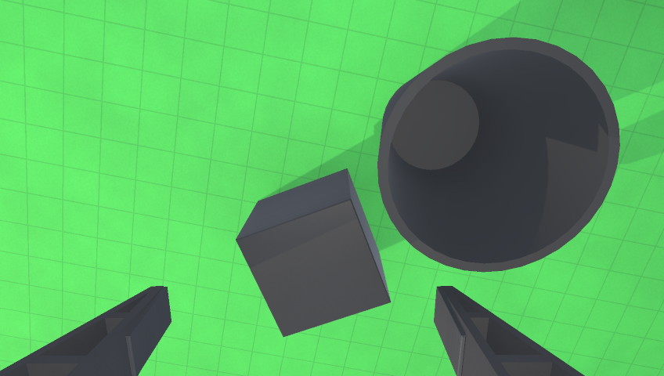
Given the point at (x=301, y=153) and the point at (x=472, y=45), the farther one from the lens is the point at (x=301, y=153).
Given the block at (x=314, y=254) and the point at (x=110, y=246), the farther one from the lens is the point at (x=110, y=246).
Given the point at (x=606, y=35) and the point at (x=556, y=362), the farther one from the lens is the point at (x=606, y=35).
Given the cup at (x=497, y=153) and the point at (x=259, y=200), the farther one from the lens is the point at (x=259, y=200).
From where the picture was taken, the point at (x=276, y=193) is about two hundred four millimetres away.
The cup at (x=497, y=153) and the block at (x=314, y=254) sit about eighty-eight millimetres from each other.
The segment joining the point at (x=276, y=193) and the point at (x=259, y=200) has a length of ten millimetres.
